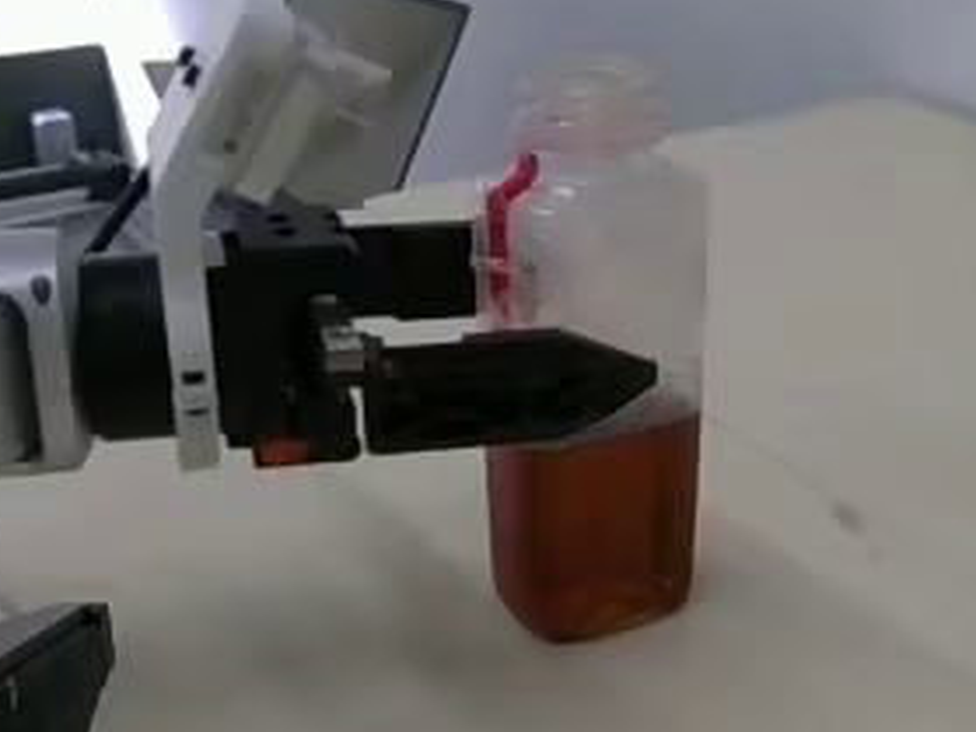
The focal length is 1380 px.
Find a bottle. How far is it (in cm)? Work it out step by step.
Location: (592, 236)
Edge pixels: (592, 61), (592, 639)
Size in pixels = 639 - 61 = 578 px
True size ≈ 15.2 cm
Distance = focal length · true size / size in pixels = 1380 · 15.2 / 578 = 36.3 cm
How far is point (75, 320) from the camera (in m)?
0.324
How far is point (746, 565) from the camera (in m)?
0.409
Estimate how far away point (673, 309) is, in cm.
35.0
